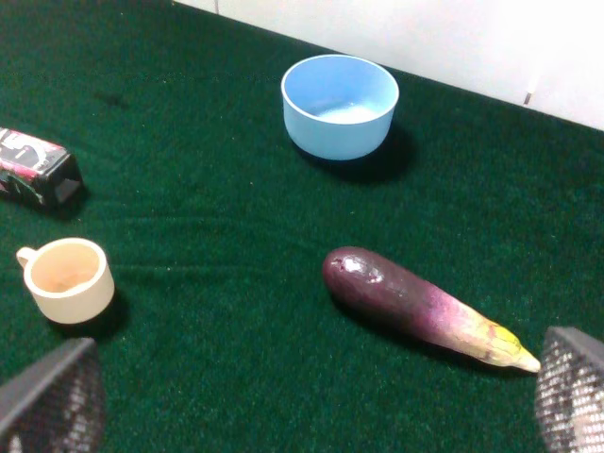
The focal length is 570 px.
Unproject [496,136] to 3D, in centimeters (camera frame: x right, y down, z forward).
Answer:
(20.9, -10.0, 60.9)

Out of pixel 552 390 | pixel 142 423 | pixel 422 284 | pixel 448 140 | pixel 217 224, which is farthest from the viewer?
pixel 448 140

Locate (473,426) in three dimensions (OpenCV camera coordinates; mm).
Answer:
(119, 134, 393)

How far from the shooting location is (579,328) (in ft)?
1.47

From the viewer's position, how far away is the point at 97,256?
43.2cm

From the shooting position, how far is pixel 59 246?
43.4 cm

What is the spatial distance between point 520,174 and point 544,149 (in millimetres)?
53

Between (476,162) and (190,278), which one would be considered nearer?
(190,278)

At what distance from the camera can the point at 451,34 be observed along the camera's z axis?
64.6 centimetres

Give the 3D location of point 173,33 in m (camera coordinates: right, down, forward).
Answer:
(-0.160, -0.249, 0.725)

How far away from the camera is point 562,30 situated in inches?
23.22

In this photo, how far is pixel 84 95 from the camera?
627 mm

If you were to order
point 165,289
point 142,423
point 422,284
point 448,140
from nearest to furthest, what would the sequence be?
point 142,423
point 422,284
point 165,289
point 448,140

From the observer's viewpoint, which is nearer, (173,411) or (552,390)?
(552,390)

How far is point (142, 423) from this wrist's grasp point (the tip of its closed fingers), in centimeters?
30.3

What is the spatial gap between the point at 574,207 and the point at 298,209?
261 millimetres

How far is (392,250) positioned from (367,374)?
12.2cm

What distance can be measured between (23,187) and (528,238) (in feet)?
1.46

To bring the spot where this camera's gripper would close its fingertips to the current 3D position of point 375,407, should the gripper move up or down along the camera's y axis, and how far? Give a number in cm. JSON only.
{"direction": "down", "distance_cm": 9.3}

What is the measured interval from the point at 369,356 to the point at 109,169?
30.7 centimetres

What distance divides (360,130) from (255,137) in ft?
0.38

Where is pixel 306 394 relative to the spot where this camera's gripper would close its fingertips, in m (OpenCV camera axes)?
(0.000, 0.085, 0.282)

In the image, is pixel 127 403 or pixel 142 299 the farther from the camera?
pixel 142 299

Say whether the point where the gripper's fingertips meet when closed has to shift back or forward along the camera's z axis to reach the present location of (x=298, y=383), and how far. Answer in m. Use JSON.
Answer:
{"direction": "forward", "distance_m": 0.288}

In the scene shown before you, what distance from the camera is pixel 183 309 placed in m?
0.45

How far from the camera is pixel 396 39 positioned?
0.68 m

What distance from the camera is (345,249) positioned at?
44.4 centimetres
